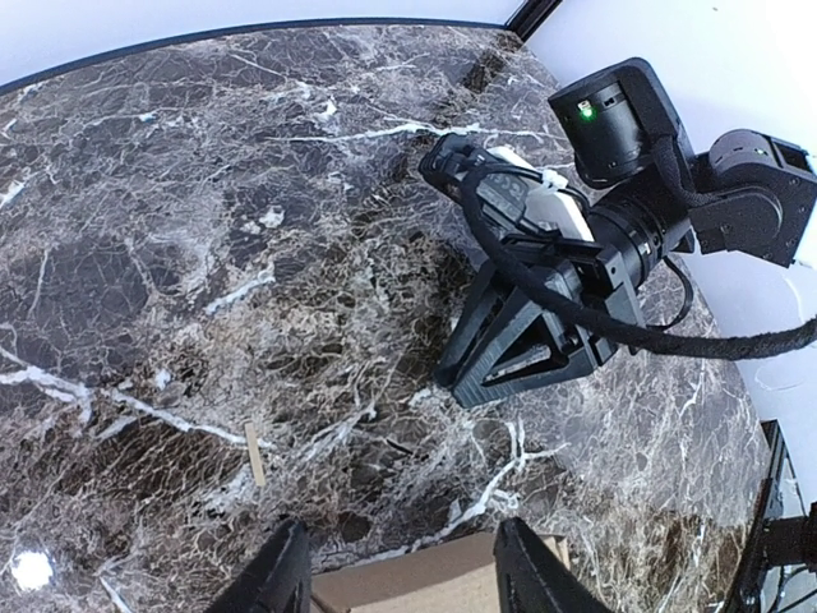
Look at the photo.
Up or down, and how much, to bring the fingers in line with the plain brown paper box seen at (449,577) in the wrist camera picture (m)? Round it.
down 0.07 m
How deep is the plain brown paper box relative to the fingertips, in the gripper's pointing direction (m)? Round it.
0.03 m
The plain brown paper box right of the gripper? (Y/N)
Y
